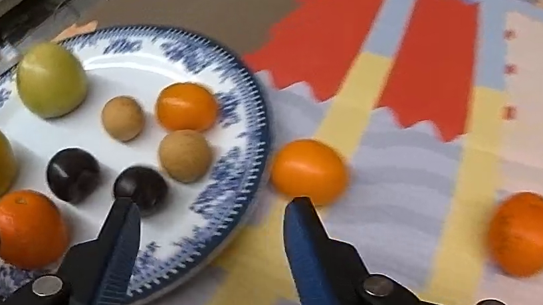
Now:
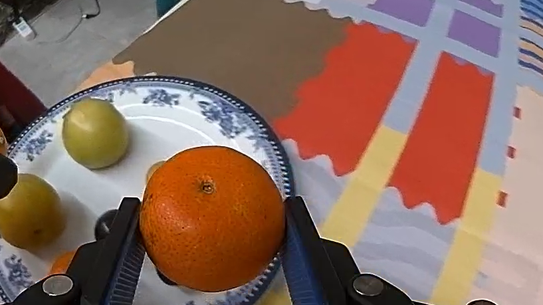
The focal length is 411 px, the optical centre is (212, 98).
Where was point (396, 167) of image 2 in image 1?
[384, 88]
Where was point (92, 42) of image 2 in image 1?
hidden
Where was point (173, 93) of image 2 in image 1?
[135, 40]
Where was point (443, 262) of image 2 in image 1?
[455, 181]
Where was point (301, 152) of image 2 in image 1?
[276, 82]
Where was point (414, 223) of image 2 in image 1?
[413, 143]
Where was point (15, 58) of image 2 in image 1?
hidden
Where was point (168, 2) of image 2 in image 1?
hidden
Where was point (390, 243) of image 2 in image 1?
[388, 165]
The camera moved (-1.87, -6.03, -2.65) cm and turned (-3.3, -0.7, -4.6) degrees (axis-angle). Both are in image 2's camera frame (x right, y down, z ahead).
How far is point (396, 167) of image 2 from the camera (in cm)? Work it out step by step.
In image 1: (384, 88)
Lens distortion: too large to triangulate
Depth by eye ≈ 27.0 cm
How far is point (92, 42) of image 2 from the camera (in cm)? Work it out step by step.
In image 1: hidden, so can't triangulate
Depth by eye ≈ 160.2 cm
